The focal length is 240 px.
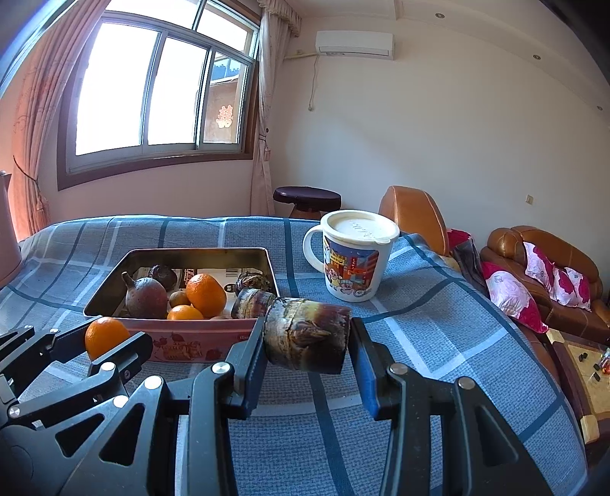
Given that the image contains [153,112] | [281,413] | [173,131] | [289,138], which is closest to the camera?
[281,413]

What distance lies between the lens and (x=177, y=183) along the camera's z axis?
1.420 metres

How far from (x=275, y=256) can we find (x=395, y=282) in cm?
17.9

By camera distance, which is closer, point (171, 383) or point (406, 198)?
point (171, 383)

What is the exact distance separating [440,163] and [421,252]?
7.078 ft

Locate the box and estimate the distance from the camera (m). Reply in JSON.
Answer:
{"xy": [190, 339], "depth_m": 0.170}

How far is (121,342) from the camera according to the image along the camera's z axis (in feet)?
0.339

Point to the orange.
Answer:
[105,336]

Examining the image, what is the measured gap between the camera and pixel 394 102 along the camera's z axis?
5.923 ft

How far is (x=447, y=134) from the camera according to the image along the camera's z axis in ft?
5.755

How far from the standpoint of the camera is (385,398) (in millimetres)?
65

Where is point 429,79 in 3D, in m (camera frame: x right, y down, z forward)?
(1.226, -1.839, 1.557)

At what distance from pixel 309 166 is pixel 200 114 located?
1269mm

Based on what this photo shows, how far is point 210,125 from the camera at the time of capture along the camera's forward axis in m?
1.636

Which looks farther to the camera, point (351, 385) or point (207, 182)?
point (207, 182)

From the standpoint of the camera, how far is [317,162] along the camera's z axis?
230.8 centimetres

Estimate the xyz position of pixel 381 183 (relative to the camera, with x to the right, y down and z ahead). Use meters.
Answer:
(0.750, -0.798, 2.189)

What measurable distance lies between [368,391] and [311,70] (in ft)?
9.134

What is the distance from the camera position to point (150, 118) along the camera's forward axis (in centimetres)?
106.4
